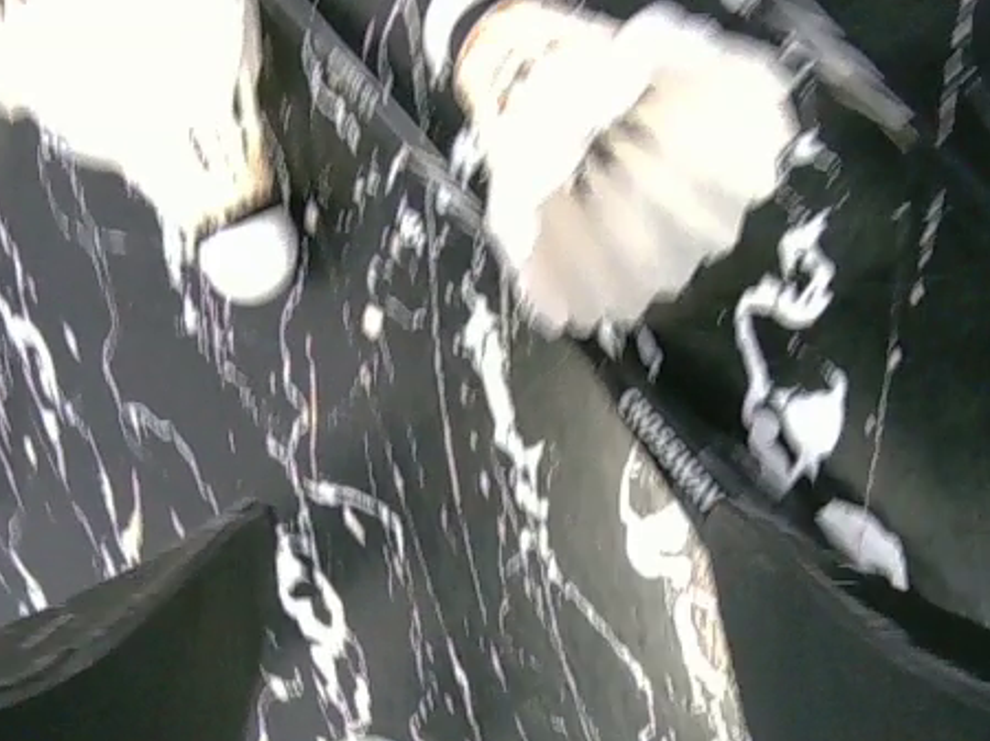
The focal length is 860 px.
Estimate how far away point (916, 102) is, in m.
0.172
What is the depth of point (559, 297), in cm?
18.2
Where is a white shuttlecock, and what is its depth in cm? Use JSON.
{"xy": [636, 135], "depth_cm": 18.7}
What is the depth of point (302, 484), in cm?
27.7
